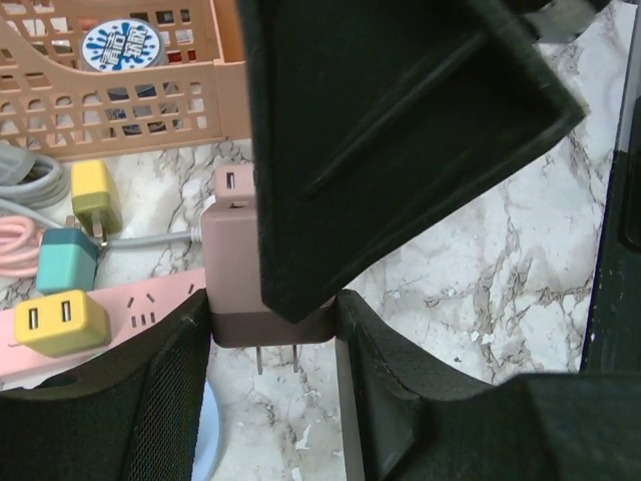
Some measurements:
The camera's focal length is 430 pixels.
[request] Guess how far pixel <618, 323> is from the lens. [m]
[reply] ~0.365 m
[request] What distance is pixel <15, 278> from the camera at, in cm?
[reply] ~30.2 cm
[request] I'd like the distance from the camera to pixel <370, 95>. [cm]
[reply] ~8.9 cm
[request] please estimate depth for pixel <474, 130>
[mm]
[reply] ~90 mm
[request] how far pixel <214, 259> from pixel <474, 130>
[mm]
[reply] ~80 mm
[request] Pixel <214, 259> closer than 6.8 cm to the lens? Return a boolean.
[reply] false
